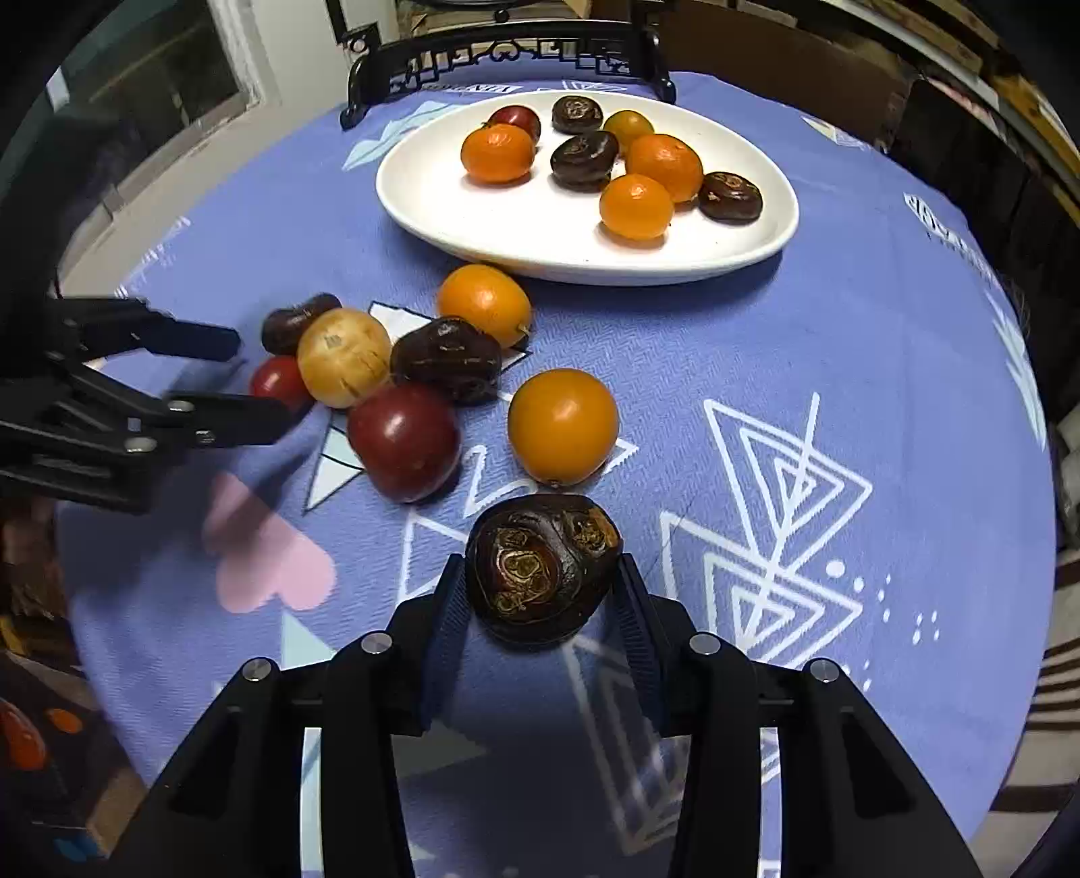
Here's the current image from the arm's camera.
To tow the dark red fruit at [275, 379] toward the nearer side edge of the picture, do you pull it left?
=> yes
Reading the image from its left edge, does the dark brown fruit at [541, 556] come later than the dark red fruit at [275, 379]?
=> yes
